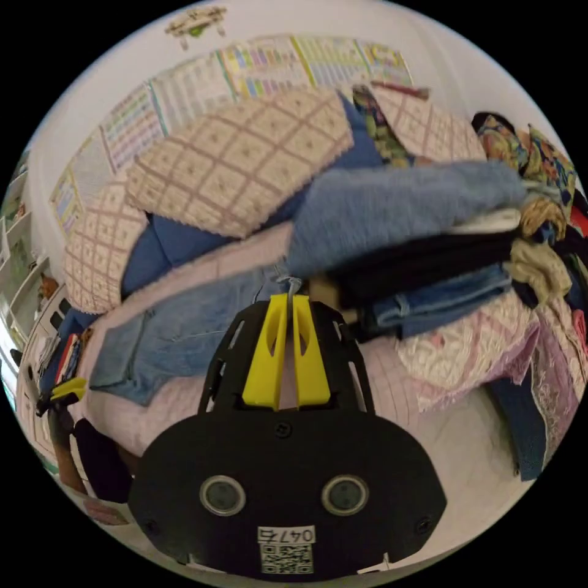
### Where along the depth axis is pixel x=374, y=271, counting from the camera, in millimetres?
175

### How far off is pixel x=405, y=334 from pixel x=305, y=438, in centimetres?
20.2

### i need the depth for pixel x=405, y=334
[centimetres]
18.9

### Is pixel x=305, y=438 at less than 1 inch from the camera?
no

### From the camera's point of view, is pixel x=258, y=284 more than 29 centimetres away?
yes

